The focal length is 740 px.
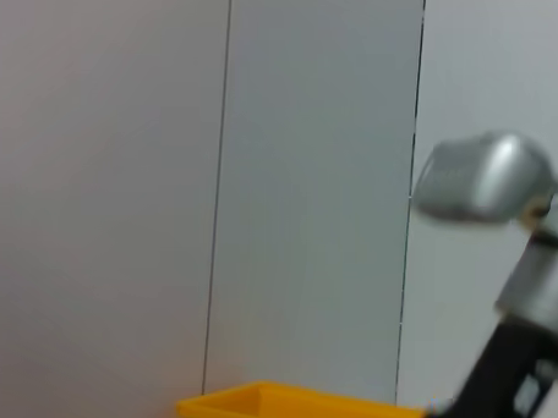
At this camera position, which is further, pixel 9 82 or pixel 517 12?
pixel 517 12

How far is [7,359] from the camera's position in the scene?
0.54 m

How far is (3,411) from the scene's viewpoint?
538 millimetres

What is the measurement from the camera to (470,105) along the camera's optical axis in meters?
1.01

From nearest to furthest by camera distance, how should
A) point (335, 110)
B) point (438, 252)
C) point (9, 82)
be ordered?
1. point (9, 82)
2. point (335, 110)
3. point (438, 252)

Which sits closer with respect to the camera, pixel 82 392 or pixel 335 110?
pixel 82 392

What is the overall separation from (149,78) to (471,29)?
21.54 inches

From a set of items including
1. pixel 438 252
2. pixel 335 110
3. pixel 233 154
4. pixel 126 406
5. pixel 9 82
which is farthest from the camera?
pixel 438 252

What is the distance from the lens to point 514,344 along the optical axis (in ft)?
1.47

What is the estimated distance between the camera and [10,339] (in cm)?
54.0

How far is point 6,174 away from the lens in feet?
1.75

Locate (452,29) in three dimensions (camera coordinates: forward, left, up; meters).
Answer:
(1.032, -0.237, 0.246)

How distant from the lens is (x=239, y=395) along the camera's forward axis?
0.71 meters

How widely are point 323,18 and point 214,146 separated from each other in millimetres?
237

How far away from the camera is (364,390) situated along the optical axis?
0.97 m

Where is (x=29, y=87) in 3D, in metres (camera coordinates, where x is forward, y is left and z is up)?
(0.543, 0.176, 0.086)

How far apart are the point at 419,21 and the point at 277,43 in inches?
13.44

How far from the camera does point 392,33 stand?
980 millimetres

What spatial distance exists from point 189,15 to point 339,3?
26.0 centimetres

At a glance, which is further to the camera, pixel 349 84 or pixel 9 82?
pixel 349 84

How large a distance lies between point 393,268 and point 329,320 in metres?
0.17

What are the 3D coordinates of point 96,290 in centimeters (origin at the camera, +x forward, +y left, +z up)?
(59.8, 14.5, -6.5)

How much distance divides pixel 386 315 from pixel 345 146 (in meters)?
0.26
